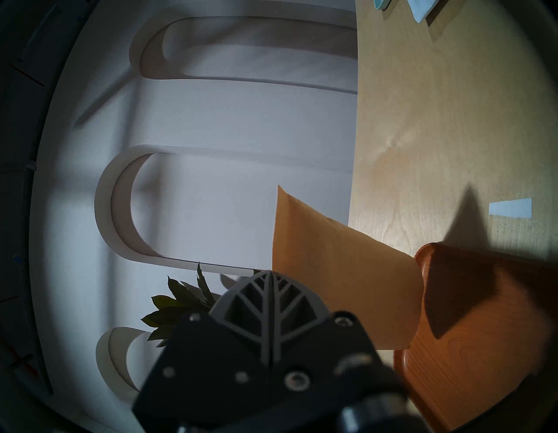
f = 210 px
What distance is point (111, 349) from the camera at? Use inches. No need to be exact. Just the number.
57
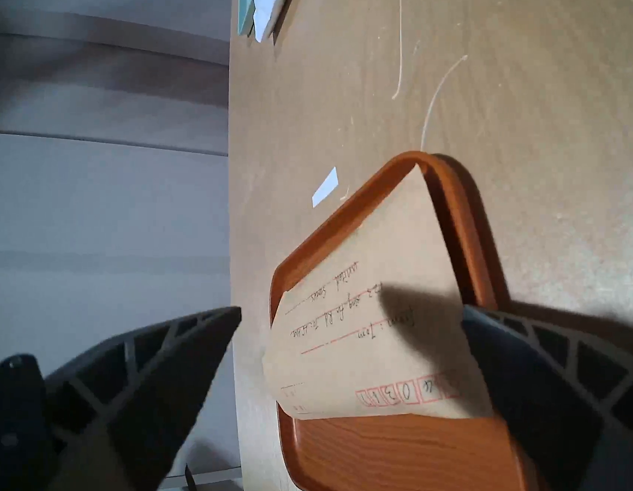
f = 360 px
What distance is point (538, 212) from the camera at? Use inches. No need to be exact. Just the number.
4
